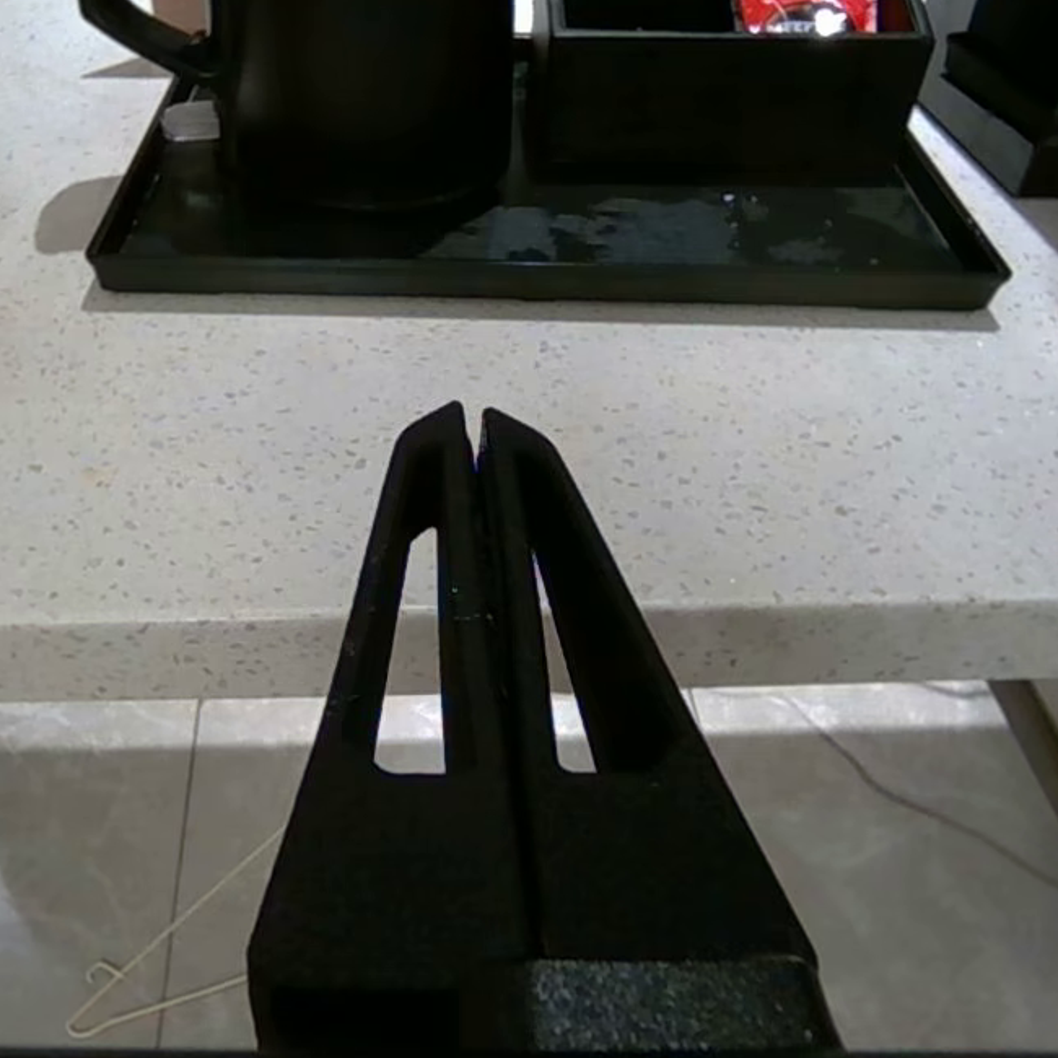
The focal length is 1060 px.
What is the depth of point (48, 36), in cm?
64.4
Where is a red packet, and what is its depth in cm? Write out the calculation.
Location: (790, 8)
Edge pixels: (741, 7), (876, 13)
Apparent span = √((876 − 741)² + (13 − 7)²) = 135 px
True span ≈ 6.2 cm
Depth = focal length × true span / apparent span = 1060 × 6.2 / 135 = 48.7 cm
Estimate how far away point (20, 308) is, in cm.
42.5
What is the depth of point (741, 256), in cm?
44.0
